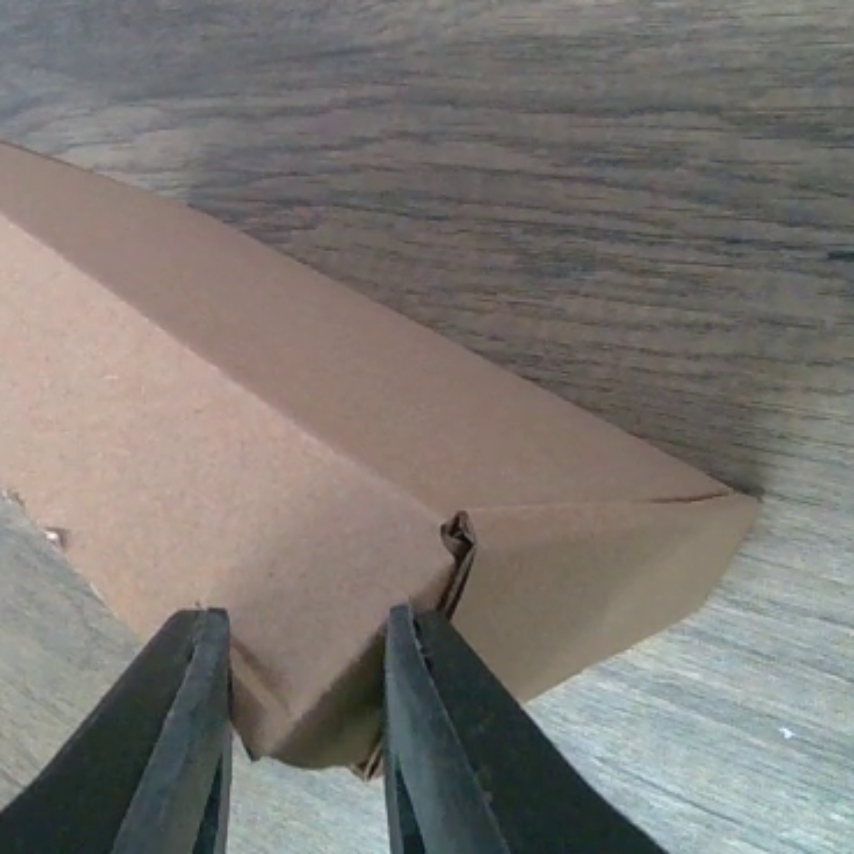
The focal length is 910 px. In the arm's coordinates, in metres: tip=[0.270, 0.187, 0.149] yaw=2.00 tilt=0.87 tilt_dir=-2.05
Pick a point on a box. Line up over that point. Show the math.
Box: pixel (207, 386)
Where the gripper would land: (307, 665)
Error right in the picture ≈ -0.019 m
Error up in the picture ≈ 0.032 m
Picture right, in the arm's axes = (cos(yaw), sin(yaw)) = (cos(2.00), sin(2.00)) = (-0.416, 0.909)
Picture up, in the arm's axes = (-sin(yaw), cos(yaw)) = (-0.909, -0.416)
Move = error right × picture right + error up × picture up = -0.019 × (-0.416, 0.909) + 0.032 × (-0.909, -0.416) = (-0.021, -0.031) m
Target = tip + move = (0.270, 0.187) + (-0.021, -0.031) = (0.249, 0.156) m
Distance to move = √((-0.021)² + (-0.031)²) = 0.037 m
Already lined up (within 0.02 m)? 0.037 ≥ 0.02, so no
